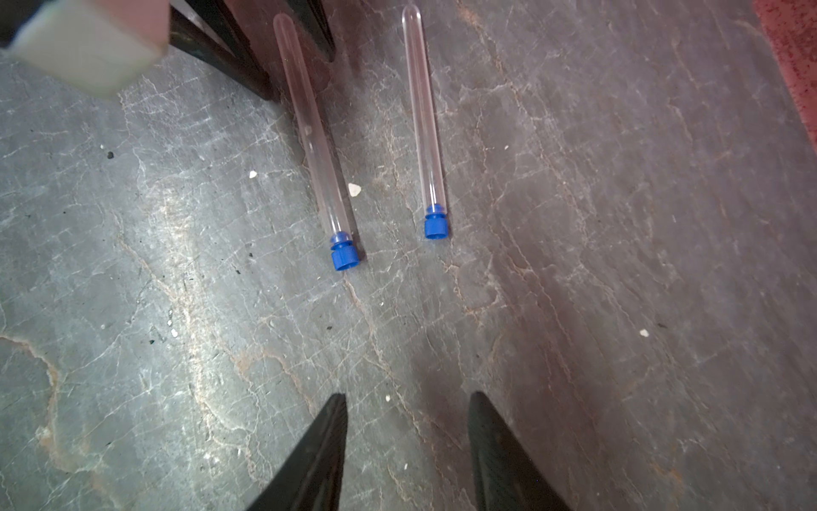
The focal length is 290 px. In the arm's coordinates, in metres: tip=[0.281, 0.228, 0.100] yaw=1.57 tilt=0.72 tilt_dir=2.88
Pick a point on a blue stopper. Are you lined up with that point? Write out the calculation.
Blue stopper: pixel (344, 252)
Where the gripper would land, going straight down: (375, 371)
Gap right in the picture ≈ -0.022 m
Gap up in the picture ≈ 0.067 m
Picture right, in the arm's axes = (cos(yaw), sin(yaw)) = (cos(1.57), sin(1.57)) = (0.001, 1.000)
Picture up, in the arm's axes = (-sin(yaw), cos(yaw)) = (-1.000, 0.001)
Move = gap right × picture right + gap up × picture up = -0.022 × (0.001, 1.000) + 0.067 × (-1.000, 0.001) = (-0.067, -0.022) m
Target = tip + move = (0.281, 0.228) + (-0.067, -0.022) = (0.214, 0.206) m
Distance to move = √((-0.067)² + (-0.022)²) = 0.071 m
Lined up (within 0.02 m)? 0.071 ≥ 0.02, so no
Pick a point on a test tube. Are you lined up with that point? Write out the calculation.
Test tube: pixel (310, 126)
Where the gripper would land, going straight down: (375, 371)
Gap right in the picture ≈ -0.048 m
Gap up in the picture ≈ 0.148 m
Picture right, in the arm's axes = (cos(yaw), sin(yaw)) = (cos(1.57), sin(1.57)) = (0.001, 1.000)
Picture up, in the arm's axes = (-sin(yaw), cos(yaw)) = (-1.000, 0.001)
Move = gap right × picture right + gap up × picture up = -0.048 × (0.001, 1.000) + 0.148 × (-1.000, 0.001) = (-0.148, -0.048) m
Target = tip + move = (0.281, 0.228) + (-0.148, -0.048) = (0.133, 0.180) m
Distance to move = √((-0.148)² + (-0.048)²) = 0.156 m
Lined up (within 0.02 m)? 0.156 ≥ 0.02, so no
